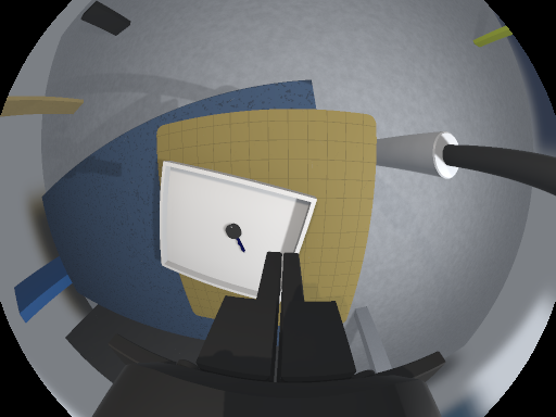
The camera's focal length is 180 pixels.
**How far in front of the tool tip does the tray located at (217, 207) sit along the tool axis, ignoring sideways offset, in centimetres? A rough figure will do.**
About 19cm.

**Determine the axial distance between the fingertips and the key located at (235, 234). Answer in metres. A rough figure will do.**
About 0.18m.

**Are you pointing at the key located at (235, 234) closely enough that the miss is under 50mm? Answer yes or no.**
No.

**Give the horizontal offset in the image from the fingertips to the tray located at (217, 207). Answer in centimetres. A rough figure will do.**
Left 11cm.

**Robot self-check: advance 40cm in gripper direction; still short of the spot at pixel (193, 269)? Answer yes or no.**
No.

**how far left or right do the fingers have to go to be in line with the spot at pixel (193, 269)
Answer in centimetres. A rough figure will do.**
Left 19cm.

